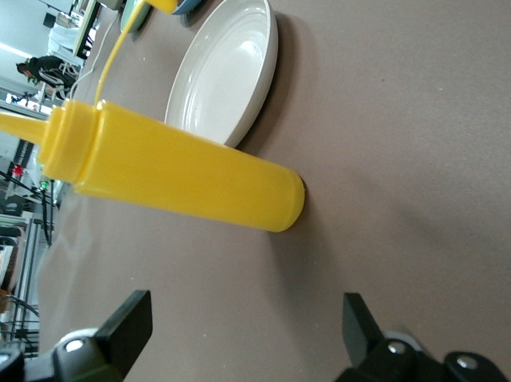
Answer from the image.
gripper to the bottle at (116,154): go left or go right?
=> left
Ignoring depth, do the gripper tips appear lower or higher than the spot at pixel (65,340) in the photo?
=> higher
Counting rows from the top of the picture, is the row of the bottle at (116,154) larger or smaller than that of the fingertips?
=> smaller
